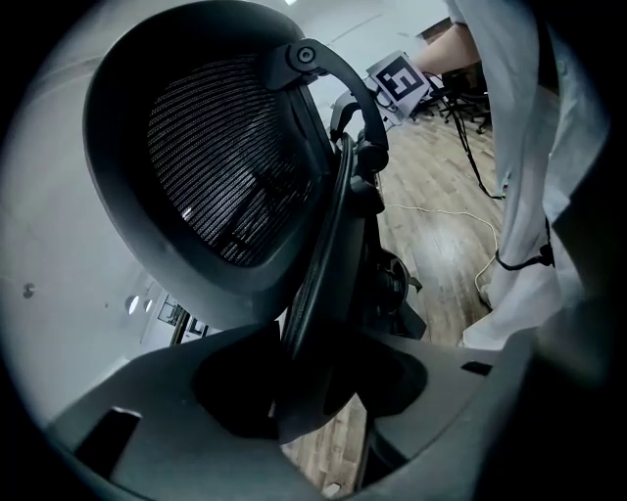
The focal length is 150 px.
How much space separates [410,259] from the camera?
3.246ft

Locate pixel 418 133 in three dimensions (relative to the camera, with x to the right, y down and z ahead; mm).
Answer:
(1631, -1807, 1626)

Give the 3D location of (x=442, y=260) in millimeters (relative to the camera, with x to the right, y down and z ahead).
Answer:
(876, 71, 813)

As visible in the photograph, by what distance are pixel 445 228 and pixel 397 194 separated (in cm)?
68.5

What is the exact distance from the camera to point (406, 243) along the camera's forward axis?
1082 mm

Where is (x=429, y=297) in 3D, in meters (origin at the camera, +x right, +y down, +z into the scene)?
(0.740, 0.303, 0.772)

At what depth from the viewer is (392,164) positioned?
67.23 inches

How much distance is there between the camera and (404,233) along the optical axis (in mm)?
1136

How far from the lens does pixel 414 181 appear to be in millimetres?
1306

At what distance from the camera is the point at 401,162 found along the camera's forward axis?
1.599m

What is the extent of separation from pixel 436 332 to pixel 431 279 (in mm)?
340

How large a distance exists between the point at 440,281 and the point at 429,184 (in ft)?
3.213

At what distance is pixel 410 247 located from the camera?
1.034m

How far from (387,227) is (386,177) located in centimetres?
84.2

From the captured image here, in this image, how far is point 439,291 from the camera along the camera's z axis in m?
0.747

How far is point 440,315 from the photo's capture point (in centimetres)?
67.5

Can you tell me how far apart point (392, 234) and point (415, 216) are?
0.859ft
